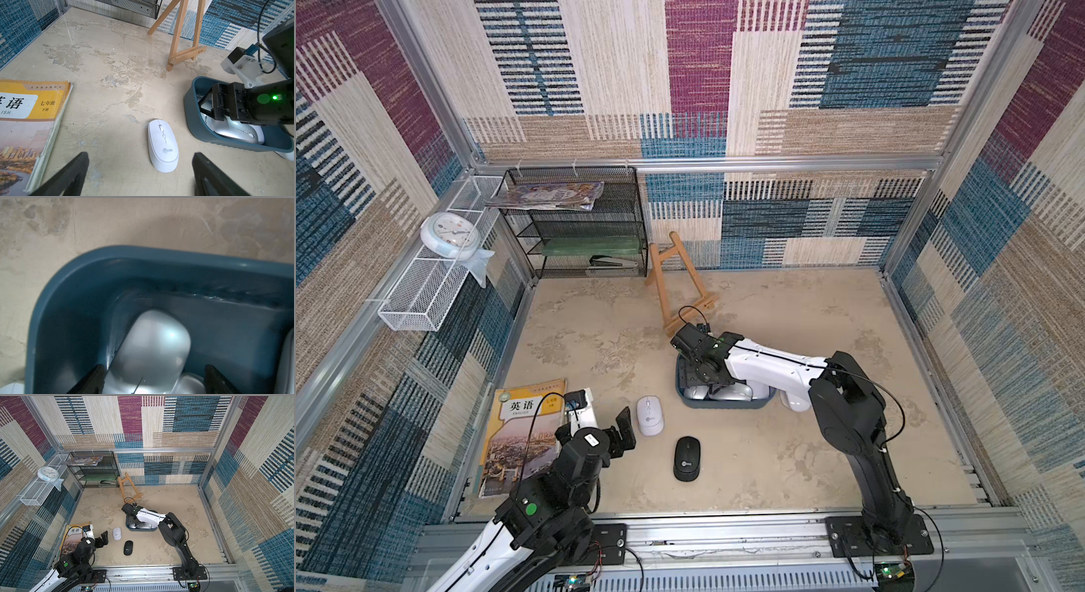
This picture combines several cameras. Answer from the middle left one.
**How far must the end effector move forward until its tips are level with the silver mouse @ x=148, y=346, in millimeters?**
13 millimeters.

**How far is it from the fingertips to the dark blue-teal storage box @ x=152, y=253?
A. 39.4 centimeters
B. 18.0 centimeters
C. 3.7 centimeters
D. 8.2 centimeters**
D. 8.2 centimeters

